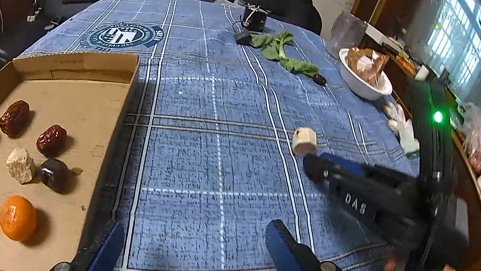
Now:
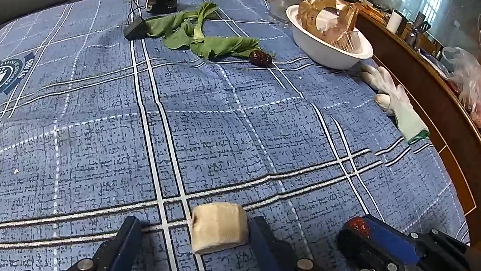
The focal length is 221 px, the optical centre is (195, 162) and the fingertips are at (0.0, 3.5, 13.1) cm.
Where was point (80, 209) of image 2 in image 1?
[232, 120]
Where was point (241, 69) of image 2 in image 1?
[309, 82]
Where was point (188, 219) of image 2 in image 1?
[287, 139]
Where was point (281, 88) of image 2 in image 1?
[330, 98]
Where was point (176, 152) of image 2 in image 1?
[280, 110]
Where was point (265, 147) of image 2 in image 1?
[320, 123]
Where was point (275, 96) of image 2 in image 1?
[327, 100]
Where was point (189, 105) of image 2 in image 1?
[284, 92]
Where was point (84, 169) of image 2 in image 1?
[232, 104]
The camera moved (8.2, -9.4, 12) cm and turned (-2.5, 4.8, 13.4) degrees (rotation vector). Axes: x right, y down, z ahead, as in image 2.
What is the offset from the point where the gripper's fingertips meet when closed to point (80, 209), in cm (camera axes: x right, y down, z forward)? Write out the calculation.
In image 1: (232, 120)
Lens distortion: too large to triangulate
Depth ≈ 12.4 cm
Right of the camera ≈ -7.3 cm
Down from the camera ≈ 3.0 cm
From the fingertips = (right, down, depth) − fingertips = (-7.3, 3.0, 12.4) − (0.0, 3.5, 13.1) = (-7.3, -0.5, -0.7) cm
If I closed now, would that point be between the fingertips? no
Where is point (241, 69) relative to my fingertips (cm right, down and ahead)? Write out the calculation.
In image 1: (309, 82)
Lens distortion: too large to triangulate
Depth ≈ 22.8 cm
Right of the camera ≈ 5.2 cm
Down from the camera ≈ -10.4 cm
From the fingertips = (right, down, depth) − fingertips = (5.2, -10.4, 22.8) − (0.0, 3.5, 13.1) = (5.2, -13.9, 9.7) cm
If I closed now, would that point be between the fingertips? no
